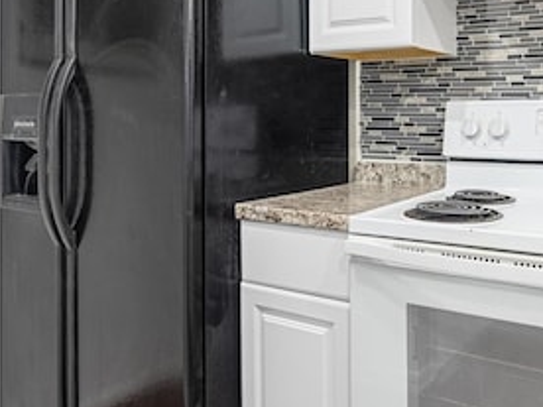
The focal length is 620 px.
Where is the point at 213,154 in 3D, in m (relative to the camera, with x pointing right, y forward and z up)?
(-0.15, 1.70, 0.14)

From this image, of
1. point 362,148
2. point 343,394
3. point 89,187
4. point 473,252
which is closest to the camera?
point 473,252

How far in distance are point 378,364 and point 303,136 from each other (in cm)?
81

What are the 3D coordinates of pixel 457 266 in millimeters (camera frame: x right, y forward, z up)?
(394, 1287, -132)

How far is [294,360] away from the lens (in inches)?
67.7

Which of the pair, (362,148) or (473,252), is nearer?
(473,252)

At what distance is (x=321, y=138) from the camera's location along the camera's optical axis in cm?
210

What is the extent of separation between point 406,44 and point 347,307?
0.78 m

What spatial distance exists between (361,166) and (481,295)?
104 cm

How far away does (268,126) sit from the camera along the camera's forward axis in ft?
6.14

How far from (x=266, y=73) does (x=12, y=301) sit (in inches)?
45.1

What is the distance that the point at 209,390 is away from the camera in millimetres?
1769

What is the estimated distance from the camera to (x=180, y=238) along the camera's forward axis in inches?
66.3

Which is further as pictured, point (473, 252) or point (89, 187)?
point (89, 187)

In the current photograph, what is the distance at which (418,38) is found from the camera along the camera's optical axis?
70.1 inches

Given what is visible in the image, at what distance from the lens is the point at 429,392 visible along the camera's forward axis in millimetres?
1430

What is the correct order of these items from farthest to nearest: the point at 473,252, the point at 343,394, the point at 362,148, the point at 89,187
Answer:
1. the point at 362,148
2. the point at 89,187
3. the point at 343,394
4. the point at 473,252

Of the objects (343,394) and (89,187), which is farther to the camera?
(89,187)

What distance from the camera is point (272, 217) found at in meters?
1.71

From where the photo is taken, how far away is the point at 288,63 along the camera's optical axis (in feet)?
6.38

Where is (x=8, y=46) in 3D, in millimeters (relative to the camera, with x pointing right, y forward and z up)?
(-858, 2173, 531)

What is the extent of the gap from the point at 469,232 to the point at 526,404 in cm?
37

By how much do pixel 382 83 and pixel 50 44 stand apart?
1099 mm
